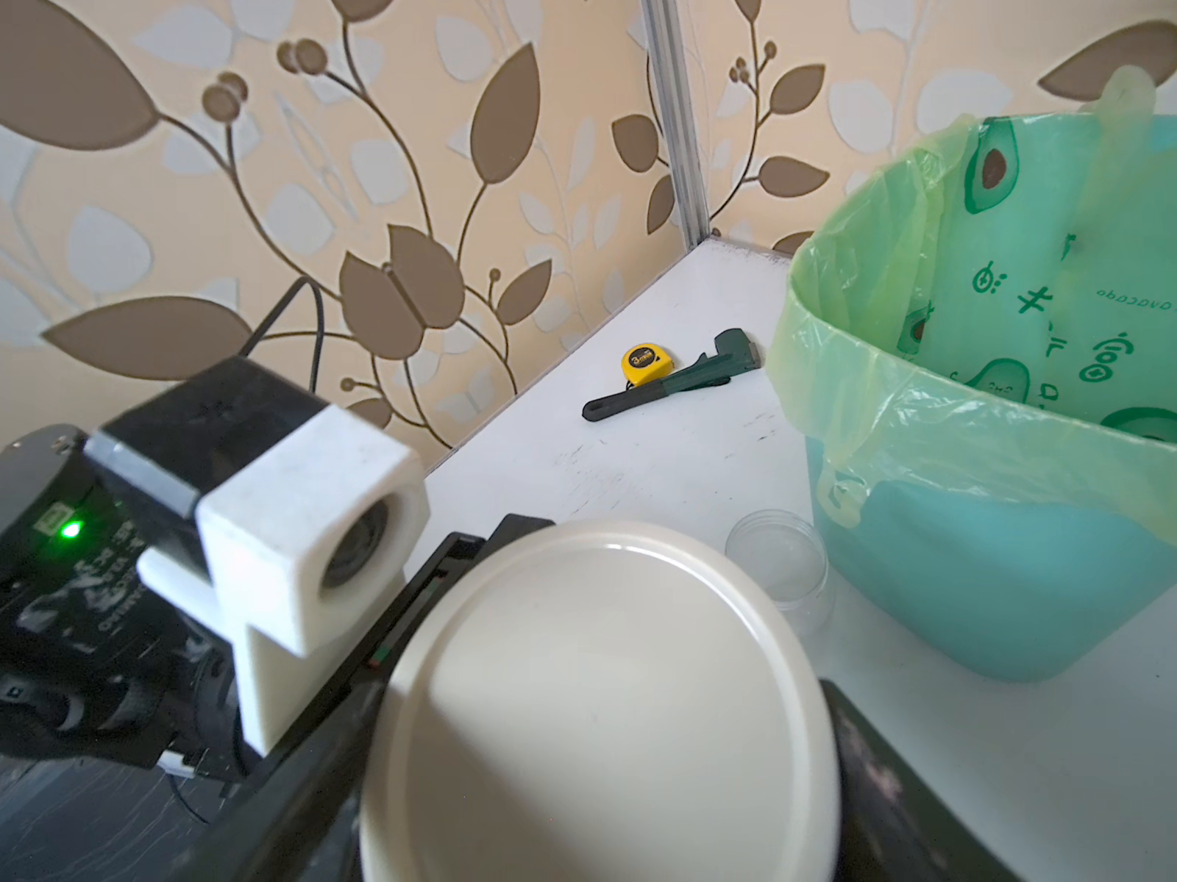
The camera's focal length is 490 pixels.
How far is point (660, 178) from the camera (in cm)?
78.0
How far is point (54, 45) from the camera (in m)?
0.391
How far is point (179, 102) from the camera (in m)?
0.442
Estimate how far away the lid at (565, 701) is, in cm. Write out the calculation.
Actual size ~ 8.1 cm
Endpoints: (384, 701), (823, 701)
Apparent size = 823 - 384 = 439 px
Depth = focal length * actual size / apparent size = 490 * 8.1 / 439 = 9.0 cm
